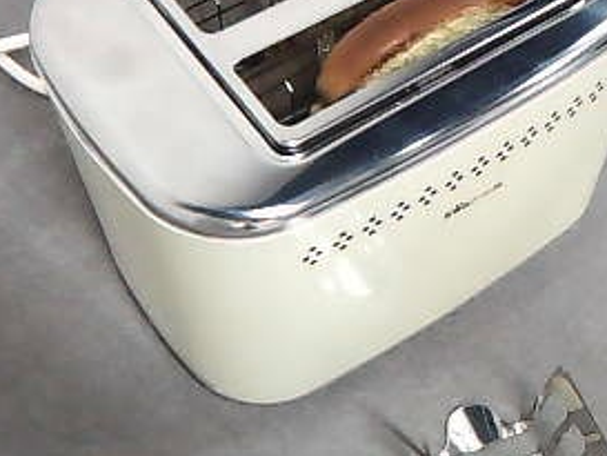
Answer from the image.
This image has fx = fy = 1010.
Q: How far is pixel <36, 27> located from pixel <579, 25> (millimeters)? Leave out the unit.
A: 208
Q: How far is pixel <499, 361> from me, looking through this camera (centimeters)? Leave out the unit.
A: 52.1
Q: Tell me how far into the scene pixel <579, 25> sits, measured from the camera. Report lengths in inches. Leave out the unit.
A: 15.8
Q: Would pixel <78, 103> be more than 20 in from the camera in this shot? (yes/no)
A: no
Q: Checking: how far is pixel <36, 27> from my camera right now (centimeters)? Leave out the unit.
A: 41.2
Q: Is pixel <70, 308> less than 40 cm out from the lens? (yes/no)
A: no
